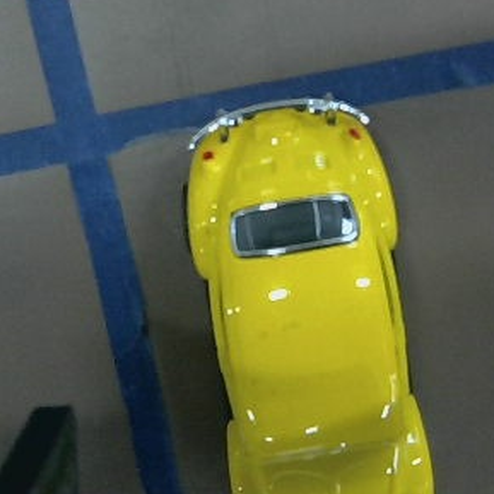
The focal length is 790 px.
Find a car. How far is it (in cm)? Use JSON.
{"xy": [288, 192], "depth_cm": 16.9}
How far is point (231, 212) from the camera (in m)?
0.170
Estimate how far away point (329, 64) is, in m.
0.192
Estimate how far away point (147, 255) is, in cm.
20.0
